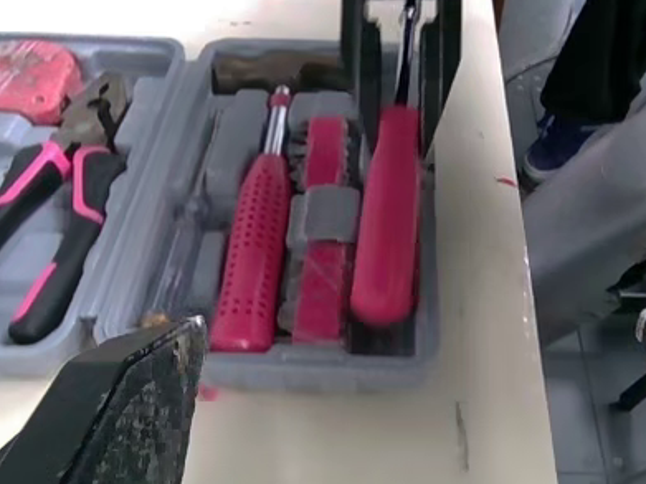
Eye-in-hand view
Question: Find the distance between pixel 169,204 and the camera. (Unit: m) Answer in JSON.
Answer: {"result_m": 0.262}

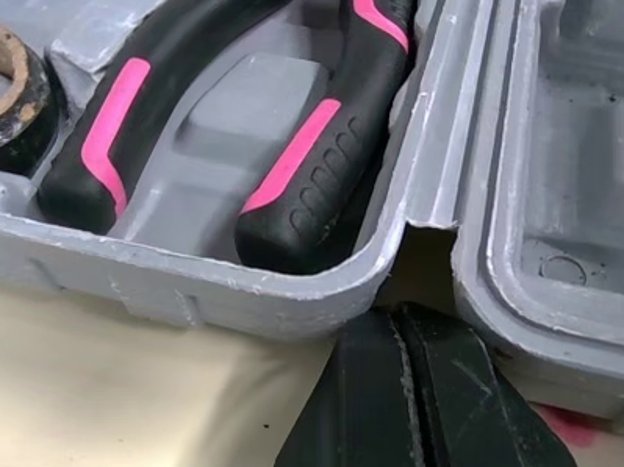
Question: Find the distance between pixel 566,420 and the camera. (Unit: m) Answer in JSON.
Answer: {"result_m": 0.087}

